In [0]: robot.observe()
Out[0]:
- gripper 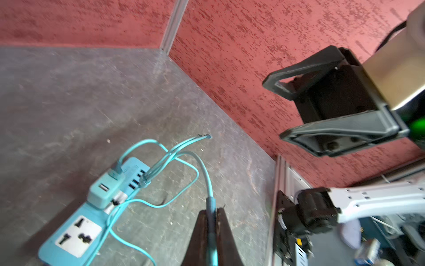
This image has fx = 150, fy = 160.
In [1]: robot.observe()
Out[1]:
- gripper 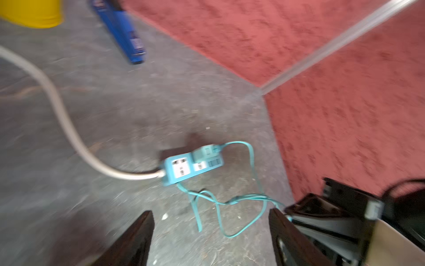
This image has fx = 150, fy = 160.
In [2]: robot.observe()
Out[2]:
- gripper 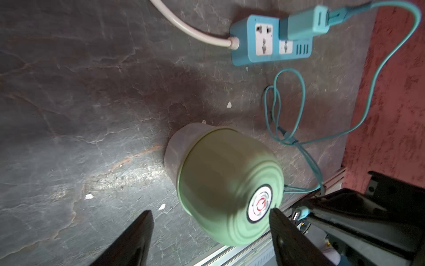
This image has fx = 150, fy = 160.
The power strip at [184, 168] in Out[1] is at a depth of 0.312 m.
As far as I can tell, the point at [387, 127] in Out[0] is 0.122 m from the camera.
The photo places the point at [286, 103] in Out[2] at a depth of 0.303 m.
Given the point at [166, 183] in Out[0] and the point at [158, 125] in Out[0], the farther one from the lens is the point at [158, 125] in Out[0].
